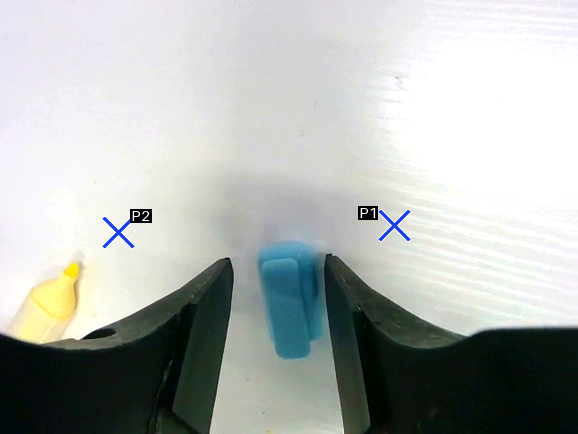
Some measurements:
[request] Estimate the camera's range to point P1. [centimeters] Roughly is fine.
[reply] 14
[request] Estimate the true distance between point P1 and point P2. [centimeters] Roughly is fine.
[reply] 13
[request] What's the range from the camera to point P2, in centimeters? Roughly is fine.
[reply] 17
